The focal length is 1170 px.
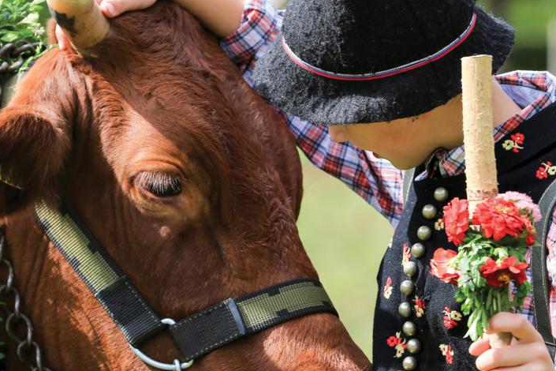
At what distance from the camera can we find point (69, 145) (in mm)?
3150

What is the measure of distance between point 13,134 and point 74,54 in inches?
16.0

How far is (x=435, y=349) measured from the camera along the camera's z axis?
9.80ft

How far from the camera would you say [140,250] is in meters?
3.16

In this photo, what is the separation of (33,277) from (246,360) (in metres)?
0.66

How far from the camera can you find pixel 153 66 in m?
3.27

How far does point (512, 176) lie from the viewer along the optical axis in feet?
9.40

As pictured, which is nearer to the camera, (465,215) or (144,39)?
(465,215)

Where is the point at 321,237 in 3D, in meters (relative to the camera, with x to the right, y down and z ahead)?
(0.53, 0.64, 14.39)

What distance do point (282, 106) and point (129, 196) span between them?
0.48m

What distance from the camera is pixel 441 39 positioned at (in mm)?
2831

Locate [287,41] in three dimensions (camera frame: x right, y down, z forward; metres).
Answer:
(0.02, -0.37, 3.03)

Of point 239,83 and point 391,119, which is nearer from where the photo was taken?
point 391,119

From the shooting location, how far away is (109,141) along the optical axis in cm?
320

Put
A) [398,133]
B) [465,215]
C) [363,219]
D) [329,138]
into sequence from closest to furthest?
[465,215] < [398,133] < [329,138] < [363,219]

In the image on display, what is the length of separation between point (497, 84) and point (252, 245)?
76cm

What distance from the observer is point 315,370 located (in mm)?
3072

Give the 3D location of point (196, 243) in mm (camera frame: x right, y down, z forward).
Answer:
(-218, 156, 3149)

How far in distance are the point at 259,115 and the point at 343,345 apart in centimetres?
68

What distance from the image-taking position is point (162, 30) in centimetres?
336

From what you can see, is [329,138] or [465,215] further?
[329,138]

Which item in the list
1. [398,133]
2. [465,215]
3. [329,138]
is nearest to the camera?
[465,215]

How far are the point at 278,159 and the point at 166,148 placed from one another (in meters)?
0.36
